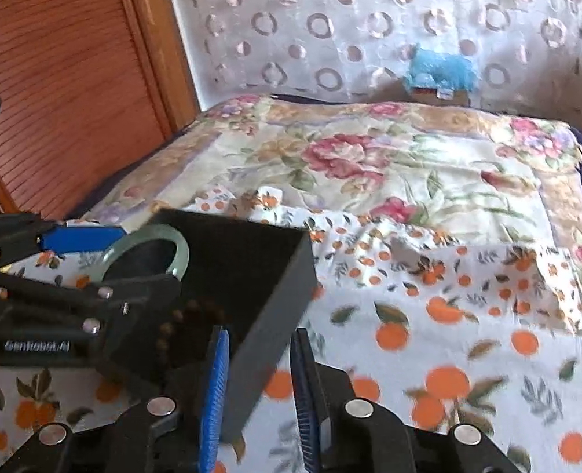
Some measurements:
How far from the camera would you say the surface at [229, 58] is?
Close to 196.2 cm.
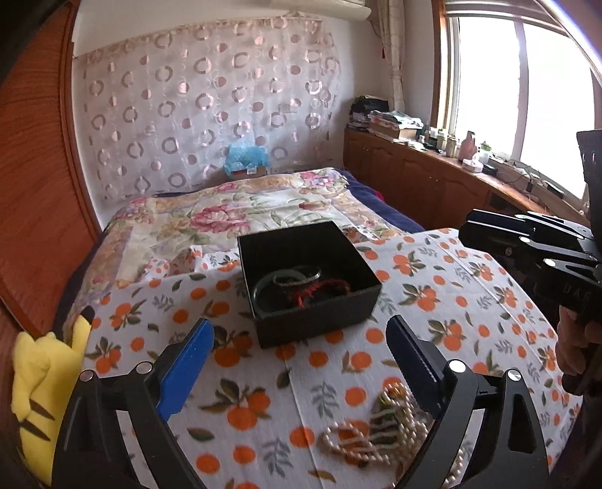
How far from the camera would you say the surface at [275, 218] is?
Close to 99.4 cm.
